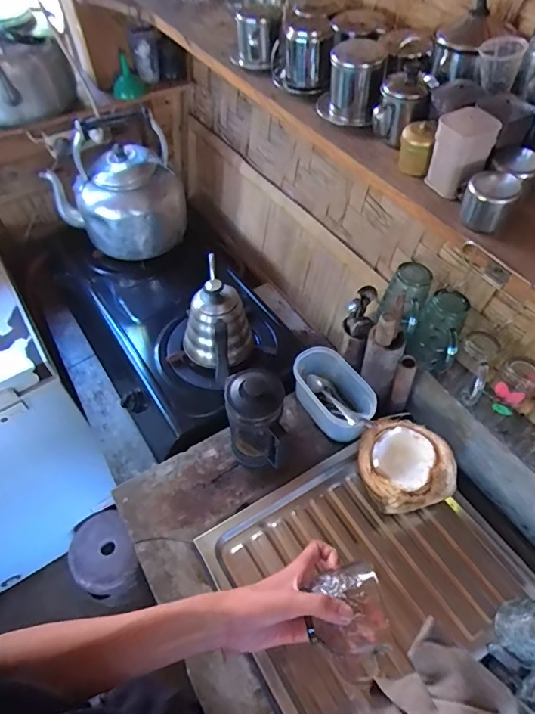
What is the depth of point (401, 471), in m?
0.68
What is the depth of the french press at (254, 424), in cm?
74.6
